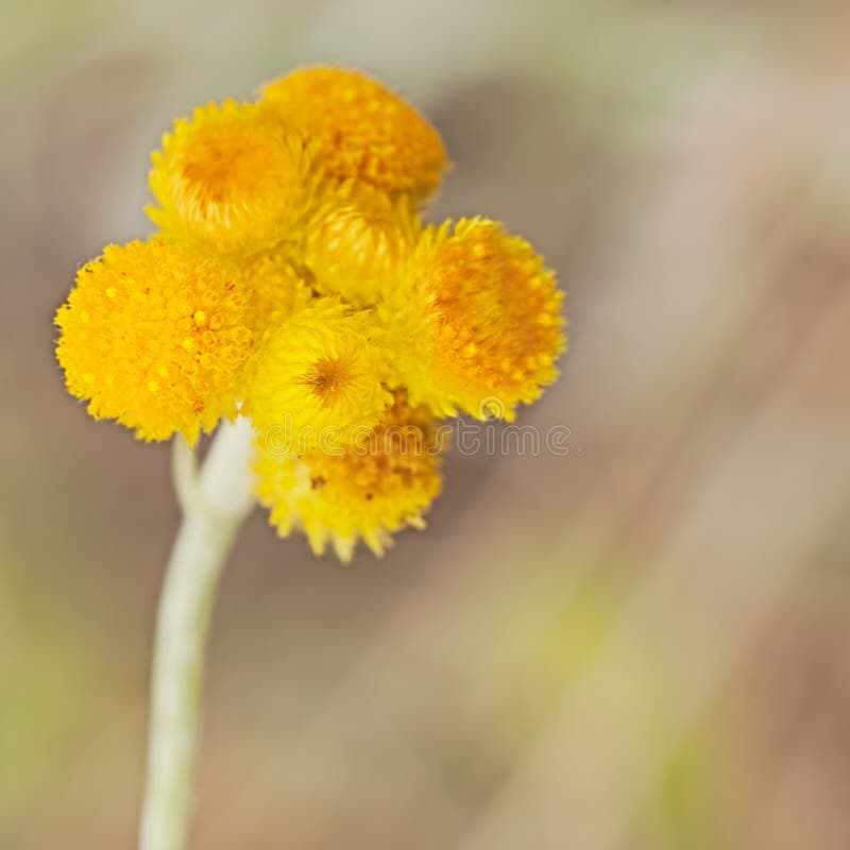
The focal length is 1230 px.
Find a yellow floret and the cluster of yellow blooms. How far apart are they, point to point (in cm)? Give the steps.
Yellow floret: pixel (156, 338), depth ≈ 5.9 cm
Cluster of yellow blooms: pixel (311, 305), depth ≈ 6.3 cm
Offset across the image ≈ 0.7 cm
Depth offset = 6.3 - 5.9 = 0.4 cm
Straight-line distance = √(offset across the image² + depth offset²) = √(0.7² + 0.4²) = 0.8 cm
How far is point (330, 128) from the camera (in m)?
0.07
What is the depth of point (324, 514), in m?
0.07
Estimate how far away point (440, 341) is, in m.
0.06
